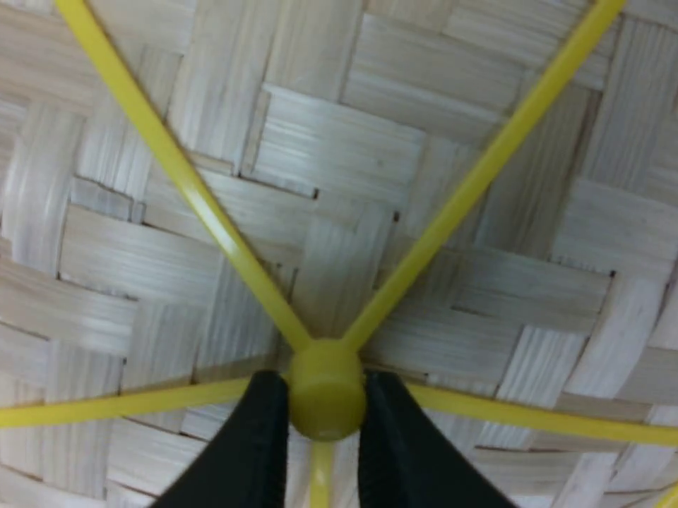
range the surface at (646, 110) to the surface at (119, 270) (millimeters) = 99
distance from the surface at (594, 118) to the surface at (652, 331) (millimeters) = 44
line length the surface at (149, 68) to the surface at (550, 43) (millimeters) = 69
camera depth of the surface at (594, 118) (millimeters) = 115
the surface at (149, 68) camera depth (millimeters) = 110
